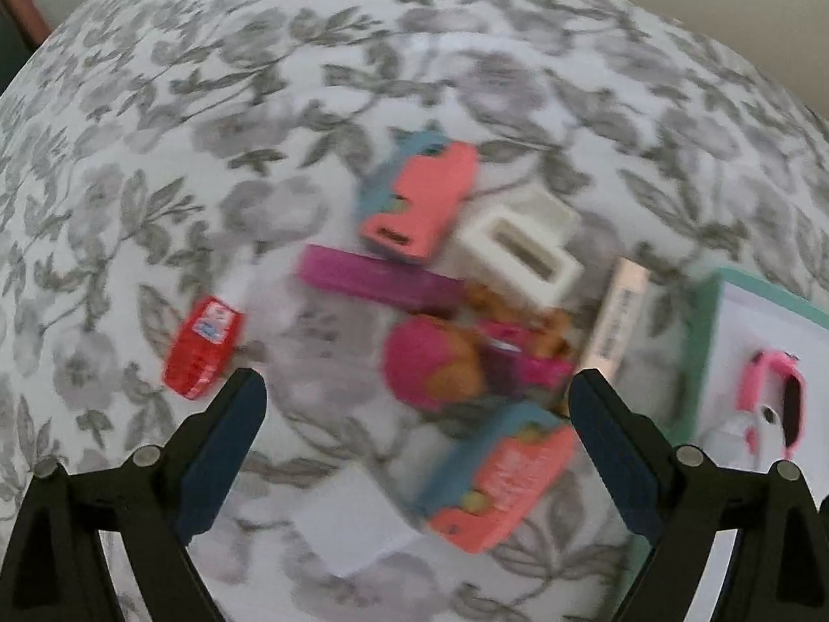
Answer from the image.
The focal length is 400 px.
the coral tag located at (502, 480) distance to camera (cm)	14.4
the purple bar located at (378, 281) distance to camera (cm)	19.0
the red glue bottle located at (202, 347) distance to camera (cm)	17.1
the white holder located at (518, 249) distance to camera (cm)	17.9
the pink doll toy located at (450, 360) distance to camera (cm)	14.9
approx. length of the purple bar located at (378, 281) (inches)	3.3
